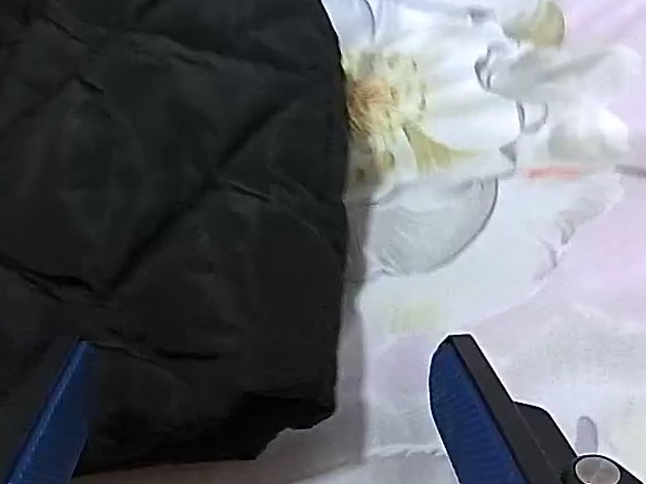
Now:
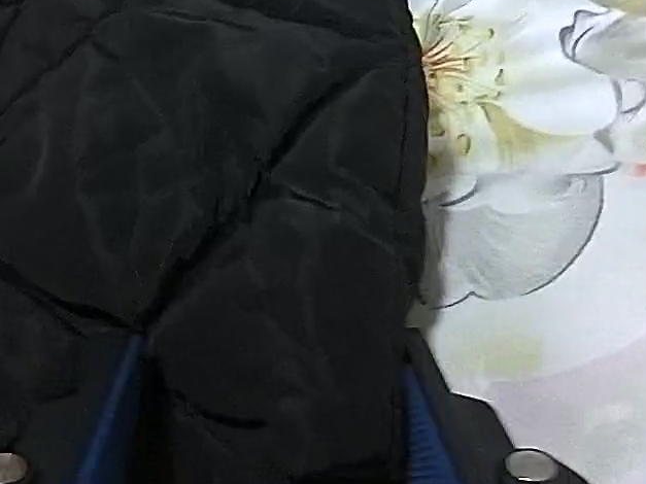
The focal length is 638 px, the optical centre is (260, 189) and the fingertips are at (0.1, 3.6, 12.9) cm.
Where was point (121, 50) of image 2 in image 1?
[101, 84]
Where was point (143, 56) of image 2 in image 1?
[119, 88]
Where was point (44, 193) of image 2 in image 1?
[34, 192]
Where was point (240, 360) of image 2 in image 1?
[192, 313]
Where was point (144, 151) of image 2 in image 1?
[117, 159]
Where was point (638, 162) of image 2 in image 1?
[530, 168]
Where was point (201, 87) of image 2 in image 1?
[165, 110]
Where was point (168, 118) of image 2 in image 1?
[138, 134]
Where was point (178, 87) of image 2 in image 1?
[147, 110]
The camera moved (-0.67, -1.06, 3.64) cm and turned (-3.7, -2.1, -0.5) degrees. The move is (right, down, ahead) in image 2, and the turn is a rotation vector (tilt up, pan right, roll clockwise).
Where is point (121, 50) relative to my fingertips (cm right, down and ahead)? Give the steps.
Match in image 1: (101, 84)
Lens distortion: small
With the camera's turn undone = (101, 84) rotated by (3.7, 2.1, 0.5) degrees = (125, 41)
Disparity in y = 41 − 50 = -9 px, too small to triangulate
Depth ≈ 17.2 cm
Right of the camera ≈ -3.9 cm
Down from the camera ≈ -3.9 cm
From the fingertips = (right, down, depth) − fingertips = (-3.9, -3.9, 17.2) − (0.1, 3.6, 12.9) = (-4.0, -7.5, 4.3) cm
If I closed now, would that point be between the fingertips? no
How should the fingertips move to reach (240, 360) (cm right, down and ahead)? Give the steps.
Match in image 1: (192, 313)
Lens distortion: small
With the camera's turn undone = (192, 313) rotated by (3.7, 2.1, 0.5) degrees = (215, 270)
Disparity in y = 270 − 360 = -90 px
Pixels from centre = 270 − 189 = 81 px
Depth = (focal length × move down − pixels from centre × move ahead) / disparity = (638 × (-1.06) − 81 × 3.64) / (-90) = (-676.28 − 294.84) / (-90) = -971.12 / (-90) = 10.8 cm
Right of the camera = (x − centre x) × depth / focal length = (240 − 260) × 10.8 / 638 = -0.3 cm
Down from the camera = (y − centre y) × depth / focal length = (360 − 189) × 10.8 / 638 = 2.9 cm
From the fingertips = (right, down, depth) − fingertips = (-0.3, 2.9, 10.8) − (0.1, 3.6, 12.9) = (-0.4, -0.7, -2.1) cm
If I closed now, would that point be between the fingertips? maybe
